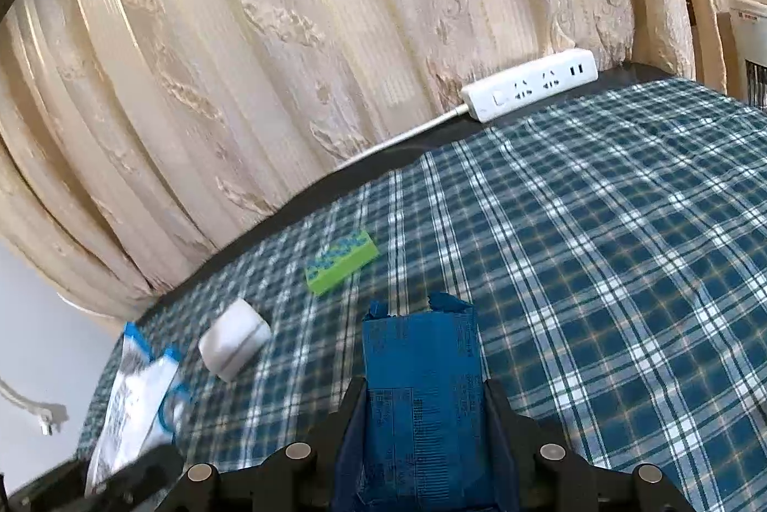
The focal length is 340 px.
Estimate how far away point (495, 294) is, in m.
0.179
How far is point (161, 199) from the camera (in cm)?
37.7
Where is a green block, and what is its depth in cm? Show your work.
Position in the image: (350, 252)
Opposite edges: (307, 283), (370, 239)
Apparent span = √((370 − 307)² + (283 − 239)²) = 77 px
Physical span ≈ 6.0 cm
Depth = focal length × physical span ÷ apparent span = 340 × 6.0 ÷ 77 = 26.5 cm
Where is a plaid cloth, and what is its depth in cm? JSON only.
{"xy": [656, 254], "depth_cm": 14.5}
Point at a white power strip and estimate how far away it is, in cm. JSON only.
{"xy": [527, 83], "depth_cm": 32.9}
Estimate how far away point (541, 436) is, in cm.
8.5
